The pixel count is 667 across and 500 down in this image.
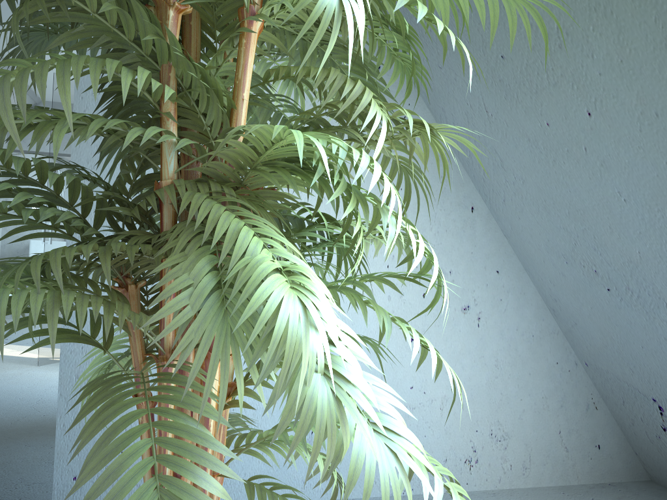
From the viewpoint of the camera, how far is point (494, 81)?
1691 mm

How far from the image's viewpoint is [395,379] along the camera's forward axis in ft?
6.80

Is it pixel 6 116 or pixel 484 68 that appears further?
pixel 484 68

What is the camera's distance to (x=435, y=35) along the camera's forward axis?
181 centimetres

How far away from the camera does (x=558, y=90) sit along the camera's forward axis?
1.49 metres

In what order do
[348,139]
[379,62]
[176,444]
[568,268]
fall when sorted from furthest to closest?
1. [568,268]
2. [379,62]
3. [348,139]
4. [176,444]

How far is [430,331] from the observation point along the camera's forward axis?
2.11 m

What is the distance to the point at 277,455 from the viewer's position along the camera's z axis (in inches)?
77.3

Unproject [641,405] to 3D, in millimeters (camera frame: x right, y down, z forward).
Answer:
(1101, 556, 2066)

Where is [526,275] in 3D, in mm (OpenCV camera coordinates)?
(738, 96, 2208)

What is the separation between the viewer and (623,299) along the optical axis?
5.85 feet

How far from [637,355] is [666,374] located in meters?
0.10

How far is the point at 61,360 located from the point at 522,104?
1.58m

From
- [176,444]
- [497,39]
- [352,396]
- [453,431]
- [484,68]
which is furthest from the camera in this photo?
[453,431]

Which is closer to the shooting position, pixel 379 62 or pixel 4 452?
pixel 379 62

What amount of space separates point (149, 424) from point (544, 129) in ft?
4.50

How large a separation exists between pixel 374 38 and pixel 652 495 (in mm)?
2099

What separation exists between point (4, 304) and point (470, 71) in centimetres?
63

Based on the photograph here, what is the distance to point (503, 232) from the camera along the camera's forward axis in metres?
2.18

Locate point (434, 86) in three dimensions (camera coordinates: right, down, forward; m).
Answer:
(0.35, -0.56, 1.99)

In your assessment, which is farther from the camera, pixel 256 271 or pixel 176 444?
pixel 176 444

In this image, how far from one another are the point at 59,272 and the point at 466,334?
1717 mm

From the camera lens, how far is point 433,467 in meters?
0.77
